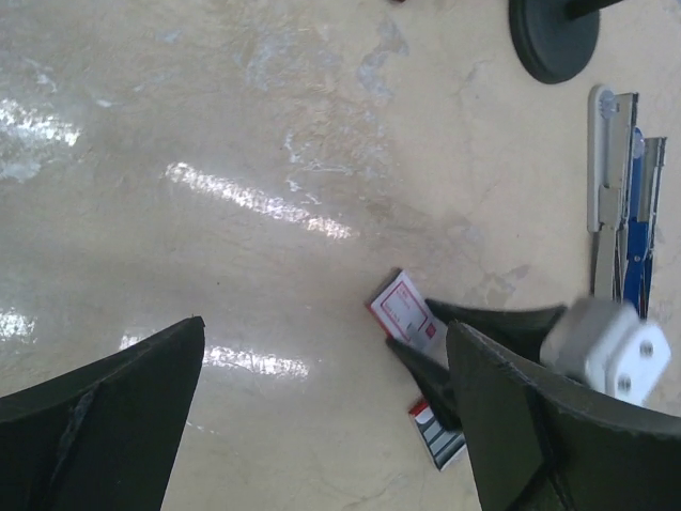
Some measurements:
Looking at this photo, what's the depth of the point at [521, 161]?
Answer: 38.4 centimetres
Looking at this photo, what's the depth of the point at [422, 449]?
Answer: 36.7 centimetres
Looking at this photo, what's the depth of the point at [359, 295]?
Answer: 31.4 centimetres
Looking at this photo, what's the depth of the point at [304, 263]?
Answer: 28.8 centimetres
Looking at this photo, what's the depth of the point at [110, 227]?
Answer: 22.8 centimetres
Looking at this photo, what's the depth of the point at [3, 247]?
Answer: 20.7 centimetres
